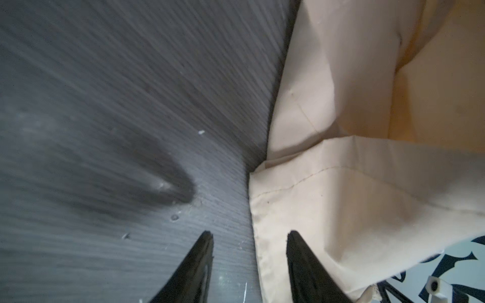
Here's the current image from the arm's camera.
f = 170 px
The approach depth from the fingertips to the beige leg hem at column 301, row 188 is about 38 mm.
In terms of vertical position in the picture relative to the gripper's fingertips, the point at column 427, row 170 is further up.
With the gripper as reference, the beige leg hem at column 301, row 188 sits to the right.
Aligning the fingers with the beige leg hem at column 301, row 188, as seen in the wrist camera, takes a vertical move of 4 mm up.
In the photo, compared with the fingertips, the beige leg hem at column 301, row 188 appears higher.
